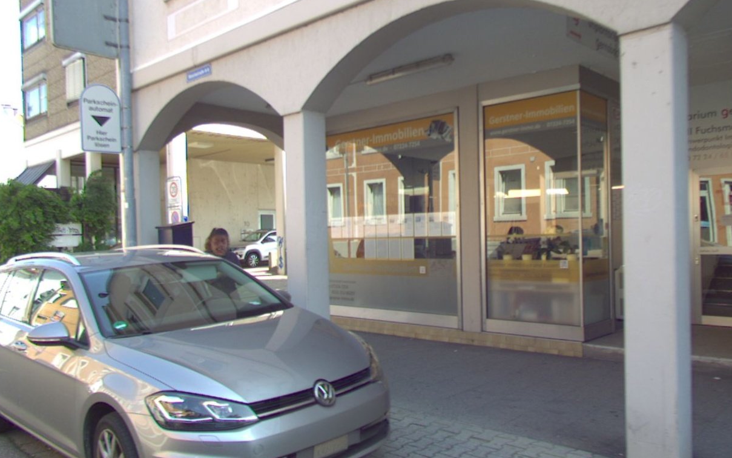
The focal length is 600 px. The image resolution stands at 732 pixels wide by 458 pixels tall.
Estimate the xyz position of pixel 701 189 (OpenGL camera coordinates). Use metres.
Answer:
(5.62, 0.64, -10.01)

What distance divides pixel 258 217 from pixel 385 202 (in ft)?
57.2

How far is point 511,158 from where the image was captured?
9.63m

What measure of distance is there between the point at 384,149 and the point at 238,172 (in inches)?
731

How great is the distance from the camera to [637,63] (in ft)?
11.7

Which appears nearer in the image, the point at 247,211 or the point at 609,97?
the point at 609,97

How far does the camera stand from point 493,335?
769cm

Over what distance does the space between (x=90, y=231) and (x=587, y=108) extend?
64.3 ft

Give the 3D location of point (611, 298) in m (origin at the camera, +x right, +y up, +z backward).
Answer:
(3.07, -0.84, -7.45)

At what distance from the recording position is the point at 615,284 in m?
7.48

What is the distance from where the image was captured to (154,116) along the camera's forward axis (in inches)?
301

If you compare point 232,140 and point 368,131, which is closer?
point 368,131

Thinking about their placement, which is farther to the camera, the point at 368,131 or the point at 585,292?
the point at 368,131

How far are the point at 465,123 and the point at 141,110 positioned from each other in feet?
13.7

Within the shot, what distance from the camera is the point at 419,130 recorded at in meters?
8.62

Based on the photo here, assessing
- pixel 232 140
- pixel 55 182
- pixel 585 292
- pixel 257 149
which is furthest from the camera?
pixel 55 182

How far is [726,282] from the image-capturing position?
922cm

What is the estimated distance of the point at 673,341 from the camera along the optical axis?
6.78 meters

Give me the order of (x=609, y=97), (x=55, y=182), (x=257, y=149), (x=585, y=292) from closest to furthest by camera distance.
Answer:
(x=585, y=292), (x=609, y=97), (x=257, y=149), (x=55, y=182)

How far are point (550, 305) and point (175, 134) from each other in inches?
214

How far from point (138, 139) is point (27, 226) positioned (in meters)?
14.7

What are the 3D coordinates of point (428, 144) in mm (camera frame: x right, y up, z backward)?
(890, 1151, -8473)

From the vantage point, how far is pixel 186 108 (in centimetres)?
764
